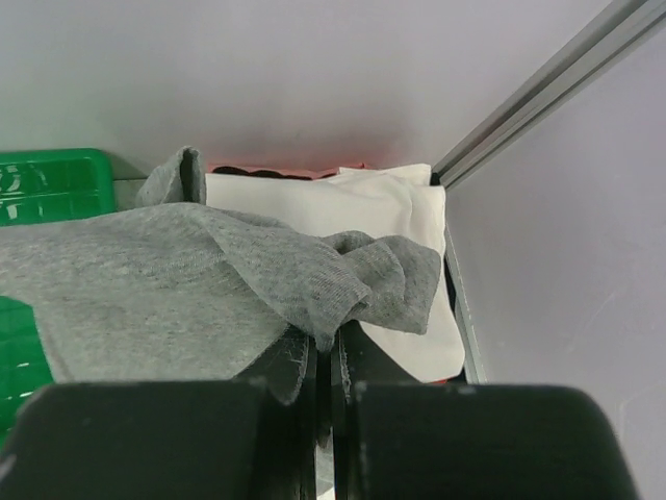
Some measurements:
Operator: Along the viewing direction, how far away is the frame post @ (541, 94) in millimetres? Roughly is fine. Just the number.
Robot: 386
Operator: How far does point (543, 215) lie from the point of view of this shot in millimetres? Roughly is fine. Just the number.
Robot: 417
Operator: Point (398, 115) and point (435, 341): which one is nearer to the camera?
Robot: point (435, 341)
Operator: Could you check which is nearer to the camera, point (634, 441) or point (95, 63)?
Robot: point (95, 63)
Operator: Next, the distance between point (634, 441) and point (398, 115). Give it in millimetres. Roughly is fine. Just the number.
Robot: 365
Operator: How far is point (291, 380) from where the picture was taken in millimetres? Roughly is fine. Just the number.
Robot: 76
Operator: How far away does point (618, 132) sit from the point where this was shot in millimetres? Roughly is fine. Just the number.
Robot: 337
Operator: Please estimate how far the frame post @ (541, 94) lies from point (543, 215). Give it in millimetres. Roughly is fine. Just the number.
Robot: 118
